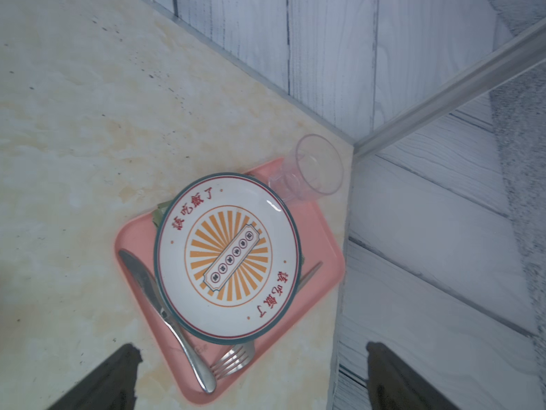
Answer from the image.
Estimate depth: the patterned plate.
The camera is 12.4 inches from the patterned plate.

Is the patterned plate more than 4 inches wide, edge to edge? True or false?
True.

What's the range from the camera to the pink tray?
That's 11.0 inches.

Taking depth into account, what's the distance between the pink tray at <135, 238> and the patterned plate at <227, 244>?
~4.4 inches

